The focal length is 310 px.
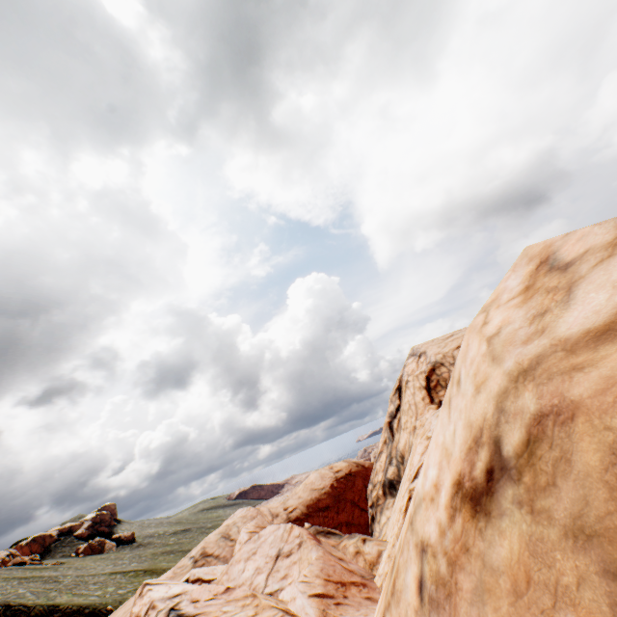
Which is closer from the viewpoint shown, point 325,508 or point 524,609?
point 524,609

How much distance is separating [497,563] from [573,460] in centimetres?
63

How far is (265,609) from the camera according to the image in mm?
9445

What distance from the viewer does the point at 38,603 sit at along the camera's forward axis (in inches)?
1091

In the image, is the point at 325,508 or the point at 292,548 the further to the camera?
the point at 325,508

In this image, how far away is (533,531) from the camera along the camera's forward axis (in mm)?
1092

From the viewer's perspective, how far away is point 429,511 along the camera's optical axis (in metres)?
2.07

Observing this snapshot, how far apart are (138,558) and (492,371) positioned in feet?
319

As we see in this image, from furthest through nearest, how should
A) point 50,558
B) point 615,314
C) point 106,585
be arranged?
point 50,558
point 106,585
point 615,314

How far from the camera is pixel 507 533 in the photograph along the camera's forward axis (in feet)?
4.00

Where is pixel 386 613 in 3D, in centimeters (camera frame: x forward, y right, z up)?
(250, 63, -247)

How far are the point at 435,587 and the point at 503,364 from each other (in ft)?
4.39

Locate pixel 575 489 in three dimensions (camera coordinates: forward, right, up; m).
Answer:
(0.95, 0.82, -0.56)

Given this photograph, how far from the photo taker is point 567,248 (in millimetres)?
1695

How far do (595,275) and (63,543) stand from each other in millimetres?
116781

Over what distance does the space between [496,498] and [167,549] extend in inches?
3987

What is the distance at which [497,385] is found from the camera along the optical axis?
1542mm

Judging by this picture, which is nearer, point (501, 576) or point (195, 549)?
point (501, 576)

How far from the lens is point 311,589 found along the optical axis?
10648 mm

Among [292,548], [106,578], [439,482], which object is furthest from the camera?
[106,578]

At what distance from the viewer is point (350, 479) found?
86.1 ft

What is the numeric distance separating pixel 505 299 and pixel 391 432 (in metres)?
21.1

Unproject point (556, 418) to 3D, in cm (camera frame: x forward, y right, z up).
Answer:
(107, 86, -38)
